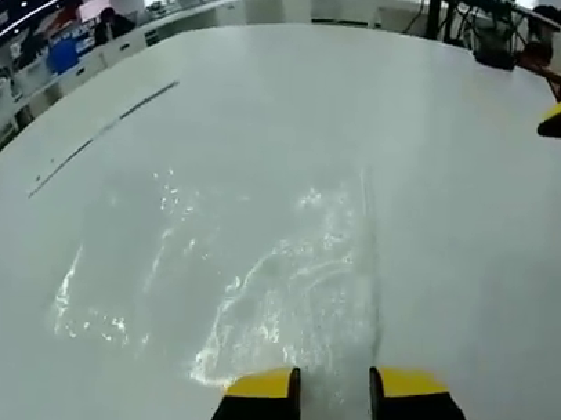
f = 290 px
- Check if the surface at (x=224, y=247) is closer to camera than the surface at (x=401, y=14). (Y/N)
- Y
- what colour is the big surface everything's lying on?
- white, a bit greyish
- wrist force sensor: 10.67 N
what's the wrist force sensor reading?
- 10.67 N
- Camera-wise, the surface at (x=466, y=138) or the surface at (x=397, y=323), which is closer?
- The surface at (x=397, y=323)
- I'd like the distance from the camera to the white table at (x=476, y=177). Roughly is fine.
- 199mm
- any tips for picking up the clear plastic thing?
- pinch an edge gently and lift slowly
- Give the depth of the surface at (x=281, y=127) relative to the camera. Roughly is fine.
- 284mm
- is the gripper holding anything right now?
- no, its jaws are open with nothing gripped between them.
